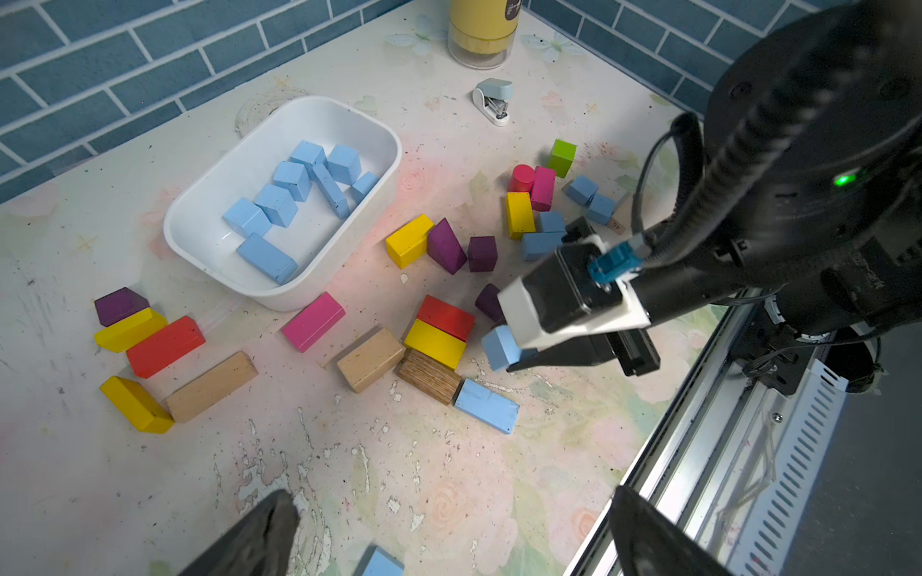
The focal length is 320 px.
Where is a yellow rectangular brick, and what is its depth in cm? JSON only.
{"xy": [129, 397], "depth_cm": 28.8}
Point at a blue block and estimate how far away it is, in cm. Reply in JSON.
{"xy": [478, 402], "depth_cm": 31.6}
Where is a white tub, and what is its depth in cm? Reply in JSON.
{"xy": [324, 128], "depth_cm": 41.2}
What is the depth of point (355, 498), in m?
0.292
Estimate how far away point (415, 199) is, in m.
0.425
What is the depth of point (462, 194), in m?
0.433
